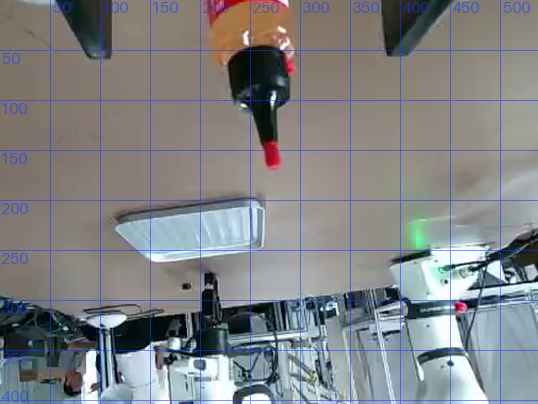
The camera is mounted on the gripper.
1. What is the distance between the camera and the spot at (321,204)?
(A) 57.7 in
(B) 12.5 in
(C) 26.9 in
(C) 26.9 in
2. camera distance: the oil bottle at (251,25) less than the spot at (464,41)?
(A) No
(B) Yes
(B) Yes
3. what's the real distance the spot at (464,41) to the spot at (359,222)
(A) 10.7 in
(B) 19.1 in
(B) 19.1 in
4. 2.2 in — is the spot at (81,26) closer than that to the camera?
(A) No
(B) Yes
(A) No
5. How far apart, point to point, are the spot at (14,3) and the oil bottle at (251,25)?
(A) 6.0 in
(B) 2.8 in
(A) 6.0 in
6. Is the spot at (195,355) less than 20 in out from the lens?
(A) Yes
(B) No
(B) No
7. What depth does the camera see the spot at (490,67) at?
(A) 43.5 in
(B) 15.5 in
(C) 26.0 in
(B) 15.5 in
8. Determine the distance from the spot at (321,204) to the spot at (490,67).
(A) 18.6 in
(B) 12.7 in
(B) 12.7 in
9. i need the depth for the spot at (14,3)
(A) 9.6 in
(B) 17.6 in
(A) 9.6 in
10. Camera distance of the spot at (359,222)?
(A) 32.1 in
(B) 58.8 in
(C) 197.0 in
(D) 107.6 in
(A) 32.1 in
